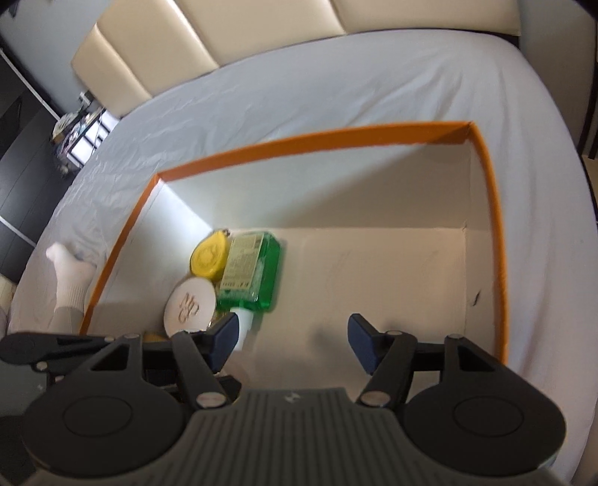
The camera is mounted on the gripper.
distance camera to the spot at pixel (214,176) (inches) ... 9.7
distance camera to the spot at pixel (250,338) (inches) ... 10.1
distance camera to the spot at pixel (264,255) (inches) ... 10.4
